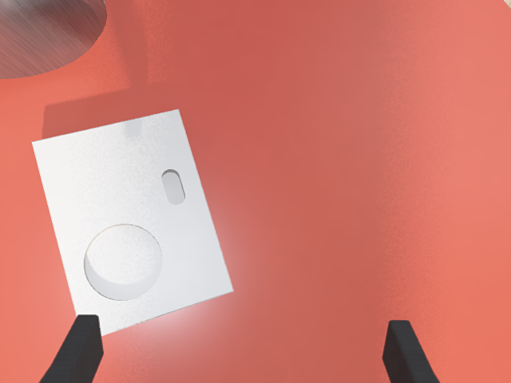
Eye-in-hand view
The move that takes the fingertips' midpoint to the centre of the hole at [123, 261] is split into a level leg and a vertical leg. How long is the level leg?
0.042 m
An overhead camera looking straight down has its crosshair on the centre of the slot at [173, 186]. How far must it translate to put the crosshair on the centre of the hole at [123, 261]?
0.035 m
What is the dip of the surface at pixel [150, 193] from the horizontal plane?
0°
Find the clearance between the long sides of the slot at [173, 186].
0.007 m
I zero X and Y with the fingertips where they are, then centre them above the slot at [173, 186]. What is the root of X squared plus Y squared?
0.056 m
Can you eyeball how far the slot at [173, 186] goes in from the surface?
0.005 m
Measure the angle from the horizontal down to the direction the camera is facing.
74°
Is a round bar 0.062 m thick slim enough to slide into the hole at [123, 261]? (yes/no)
no
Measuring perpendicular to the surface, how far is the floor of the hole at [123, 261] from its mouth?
0.004 m
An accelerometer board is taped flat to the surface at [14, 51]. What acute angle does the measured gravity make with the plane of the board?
0°
